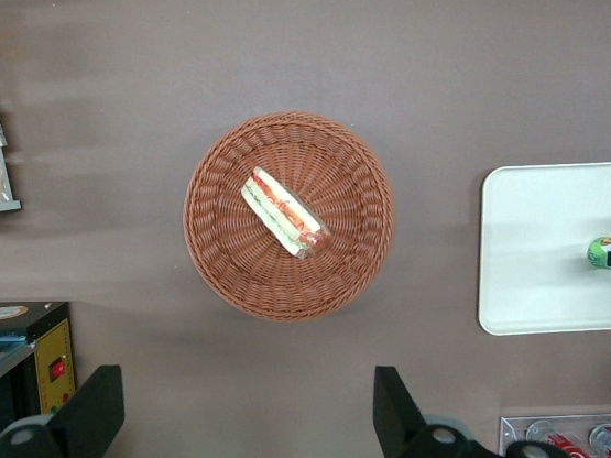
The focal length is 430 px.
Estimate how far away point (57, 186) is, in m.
0.61
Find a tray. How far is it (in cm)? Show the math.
Position in the image: (546, 241)
Edge pixels: (555, 165), (555, 331)
Size in pixels = 331 - 165 = 166 px
Actual size ~ 25.4 cm
Depth = focal length * actual size / size in pixels = 430 * 25.4 / 166 = 65.8 cm
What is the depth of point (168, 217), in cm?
62.2
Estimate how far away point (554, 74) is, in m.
0.60
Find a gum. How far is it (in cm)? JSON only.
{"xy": [601, 252], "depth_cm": 61.6}
